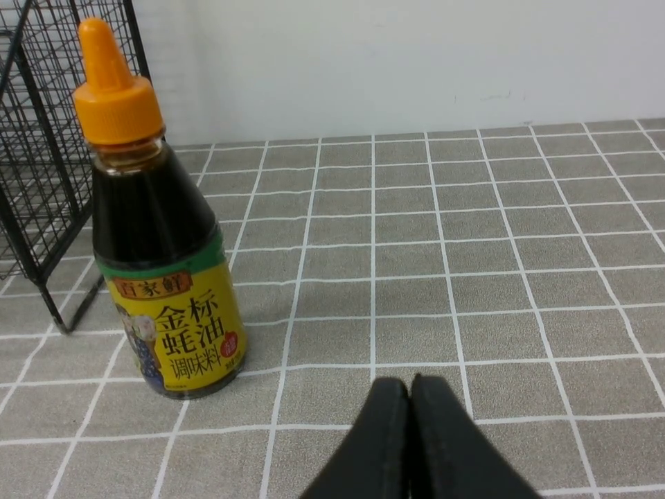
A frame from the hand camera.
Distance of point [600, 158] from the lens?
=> Depth: 50.1 cm.
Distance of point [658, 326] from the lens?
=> Depth: 33.9 cm.
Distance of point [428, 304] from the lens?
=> Depth: 37.4 cm.
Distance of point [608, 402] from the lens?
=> Depth: 30.0 cm.
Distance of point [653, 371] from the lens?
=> Depth: 31.2 cm.
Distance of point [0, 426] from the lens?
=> Depth: 33.1 cm.
